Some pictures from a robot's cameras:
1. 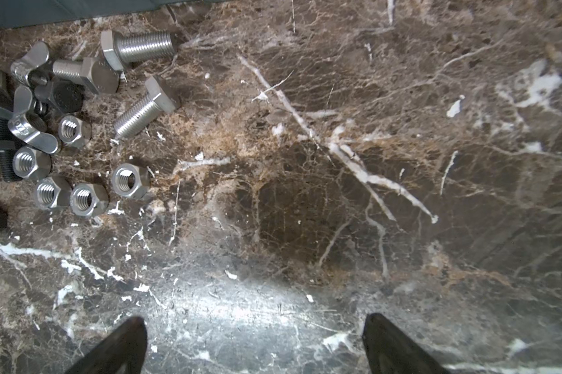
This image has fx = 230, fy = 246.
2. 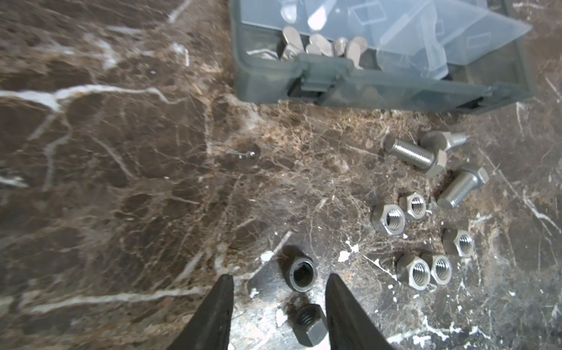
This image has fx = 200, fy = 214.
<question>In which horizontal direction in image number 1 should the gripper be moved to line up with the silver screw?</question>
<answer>left</answer>
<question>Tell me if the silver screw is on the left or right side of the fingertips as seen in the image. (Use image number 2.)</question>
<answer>right</answer>
